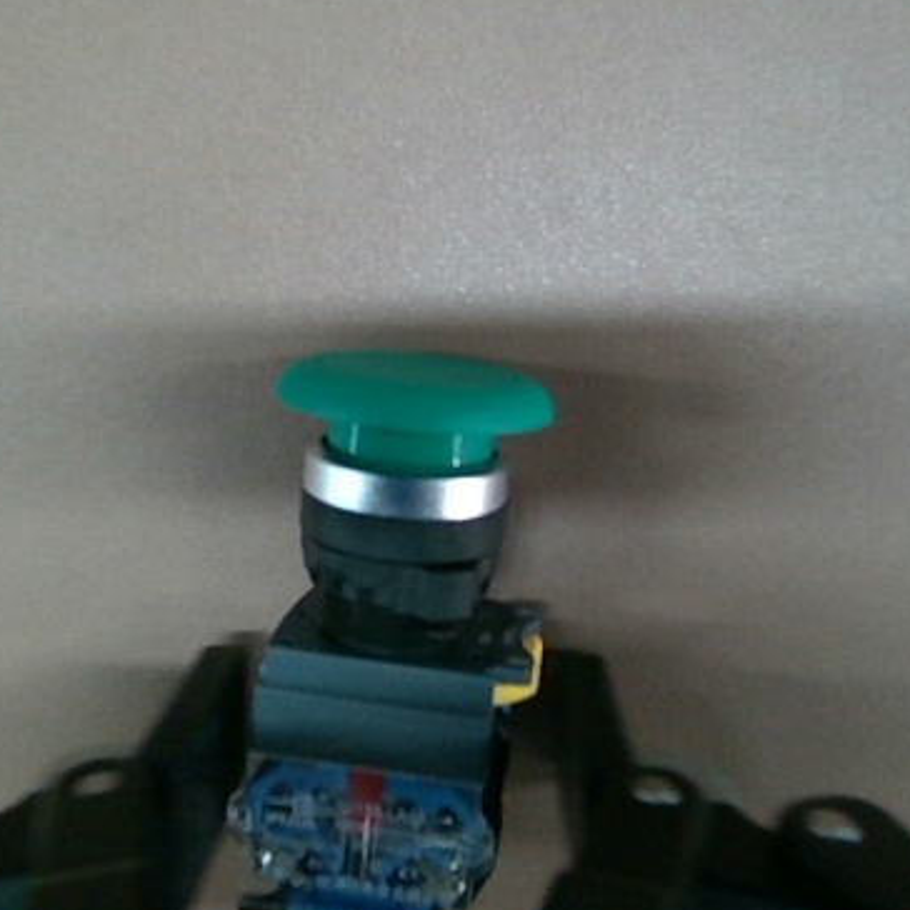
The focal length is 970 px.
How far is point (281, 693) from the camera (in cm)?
12.8
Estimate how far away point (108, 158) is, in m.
0.160
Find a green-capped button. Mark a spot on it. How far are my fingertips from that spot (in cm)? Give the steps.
Where the fingertips would meet: pixel (405, 703), depth ≈ 16.4 cm
Green-capped button: pixel (403, 411), depth ≈ 12.4 cm
Ahead = object depth - fingertip depth = 12.4 - 16.4 = -4.0 cm
Right of the fingertips ≈ 0.3 cm
Down from the fingertips ≈ -5.2 cm
Distance = sqrt(ahead^2 + right^2 + down^2) = sqrt((-4.0)^2 + 0.3^2 + (-5.2)^2) = 6.6 cm
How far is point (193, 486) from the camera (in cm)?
16.0
